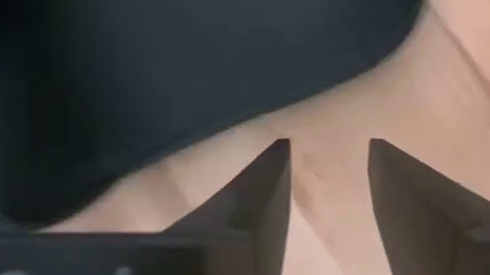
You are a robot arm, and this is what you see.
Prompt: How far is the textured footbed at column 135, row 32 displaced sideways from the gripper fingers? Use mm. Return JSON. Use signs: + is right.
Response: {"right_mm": -74}

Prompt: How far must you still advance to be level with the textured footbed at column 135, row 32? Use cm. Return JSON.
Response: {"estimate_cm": 4.7}

